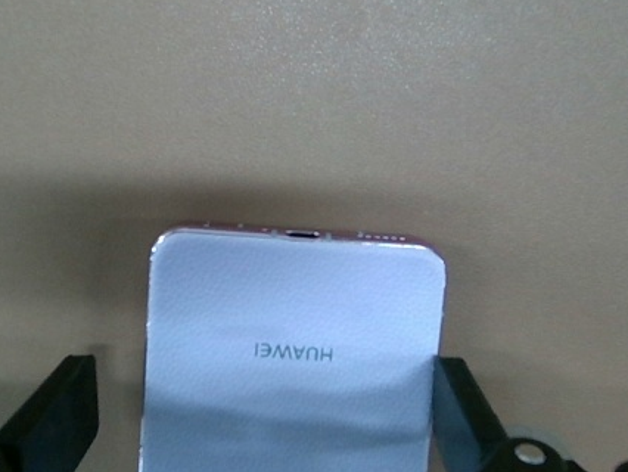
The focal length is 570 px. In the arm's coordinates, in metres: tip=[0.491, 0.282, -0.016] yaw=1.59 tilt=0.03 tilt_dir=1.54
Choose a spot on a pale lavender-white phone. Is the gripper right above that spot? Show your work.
Pale lavender-white phone: at (298, 310)
Where the gripper would land: (265, 370)
Gap right in the picture ≈ 0.010 m
Gap up in the picture ≈ 0.026 m
Picture right, in the arm's axes = (cos(yaw), sin(yaw)) = (cos(1.59), sin(1.59)) = (-0.019, 1.000)
Picture up, in the arm's axes = (-sin(yaw), cos(yaw)) = (-1.000, -0.019)
Move = gap right × picture right + gap up × picture up = 0.010 × (-0.019, 1.000) + 0.026 × (-1.000, -0.019) = (-0.026, 0.010) m
Goal = tip + move = (0.491, 0.282) + (-0.026, 0.010) = (0.465, 0.292) m
Length of the move = √((-0.026)² + 0.010²) = 0.028 m
Lined up (within 0.02 m)? 0.028 ≥ 0.02, so no
